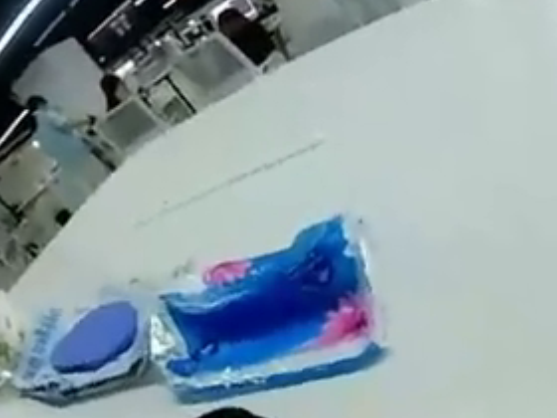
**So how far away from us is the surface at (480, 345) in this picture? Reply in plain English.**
Close to 155 mm.

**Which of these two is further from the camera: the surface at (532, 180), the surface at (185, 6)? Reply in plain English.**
The more distant is the surface at (185, 6).

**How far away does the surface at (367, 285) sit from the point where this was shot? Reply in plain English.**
I'd estimate 204 mm.

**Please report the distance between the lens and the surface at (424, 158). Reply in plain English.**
The camera is 300 mm from the surface at (424, 158).

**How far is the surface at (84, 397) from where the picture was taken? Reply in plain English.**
That's 272 mm.

